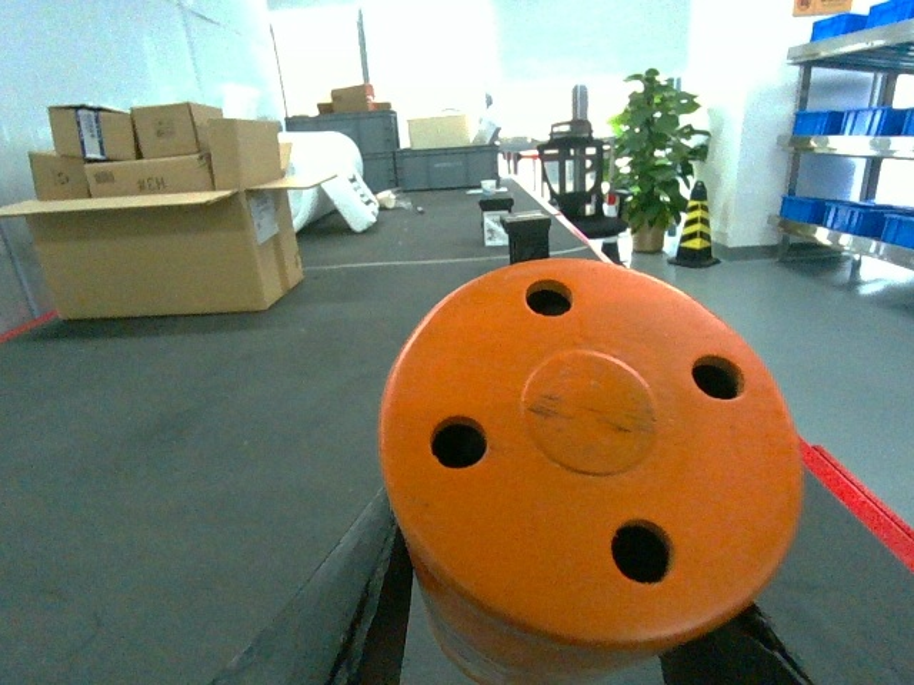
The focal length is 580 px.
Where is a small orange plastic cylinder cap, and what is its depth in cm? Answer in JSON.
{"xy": [591, 467], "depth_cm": 6.3}
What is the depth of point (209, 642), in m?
0.425
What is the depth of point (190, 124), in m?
1.120
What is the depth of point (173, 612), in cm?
45.4
